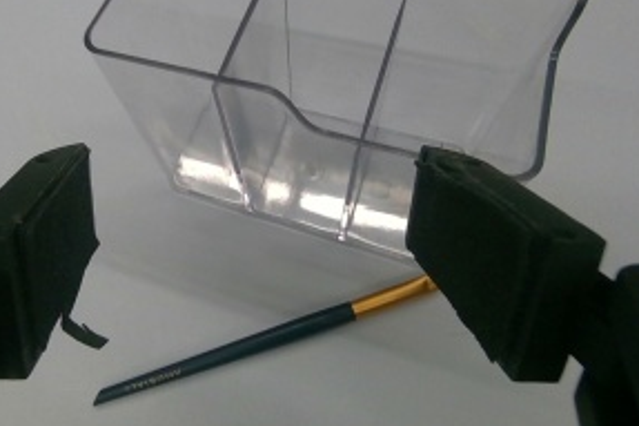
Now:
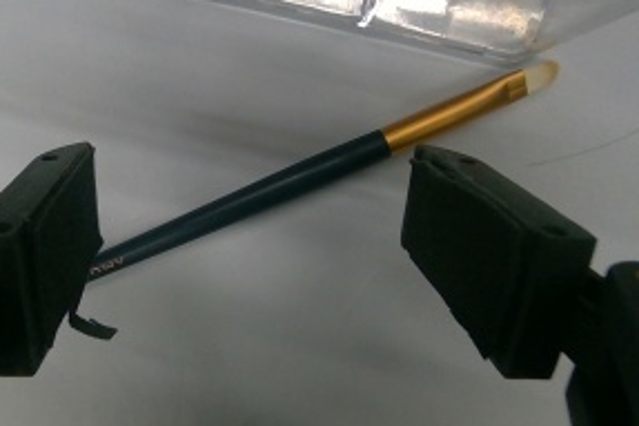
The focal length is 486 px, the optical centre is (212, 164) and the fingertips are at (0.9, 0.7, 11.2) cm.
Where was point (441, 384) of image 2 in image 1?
out of view
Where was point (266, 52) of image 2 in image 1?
[283, 249]
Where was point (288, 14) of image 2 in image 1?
[298, 228]
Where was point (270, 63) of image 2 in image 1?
[285, 256]
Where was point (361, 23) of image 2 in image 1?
[340, 237]
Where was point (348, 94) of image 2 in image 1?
[332, 279]
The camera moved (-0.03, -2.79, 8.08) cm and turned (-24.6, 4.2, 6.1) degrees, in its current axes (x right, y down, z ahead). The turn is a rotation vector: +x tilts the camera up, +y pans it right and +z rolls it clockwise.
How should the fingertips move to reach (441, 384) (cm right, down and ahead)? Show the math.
Match in image 1: out of view, so can't triangulate
Depth ≈ 12.3 cm
Right of the camera = (x - centre x) * depth / focal length = (441 - 212) * 12.3 / 486 = 5.8 cm
Down from the camera = (y - centre y) * depth / focal length = (384 - 164) * 12.3 / 486 = 5.6 cm
From the fingertips = (right, down, depth) - fingertips = (5.8, 5.6, 12.3) - (0.9, 0.7, 11.2) = (4.9, 4.9, 1.1) cm
Would closing now pinch that exact spot? no
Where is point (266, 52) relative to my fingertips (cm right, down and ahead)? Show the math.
Match in image 1: (283, 249)
Lens distortion: small
Without the rotation = (283, 249) rotated by (24.6, -4.2, -6.1) degrees = (245, 31)
Parallax in x = 245 - 266 = -21 px
Pixels from centre = 245 - 212 = 33 px
Depth = (focal length * move right - pixels from centre * move ahead) / parallax = (486 * (-0.03) - 33 * 8.08) / (-21) = (-14.58 - 266.64) / (-21) = -281.22 / (-21) = 13.4 cm
Right of the camera = (x - centre x) * depth / focal length = (266 - 212) * 13.4 / 486 = 1.5 cm
Down from the camera = (y - centre y) * depth / focal length = (52 - 164) * 13.4 / 486 = -3.1 cm
From the fingertips = (right, down, depth) - fingertips = (1.5, -3.1, 13.4) - (0.9, 0.7, 11.2) = (0.6, -3.8, 2.2) cm
Would closing now pinch that exact spot? no
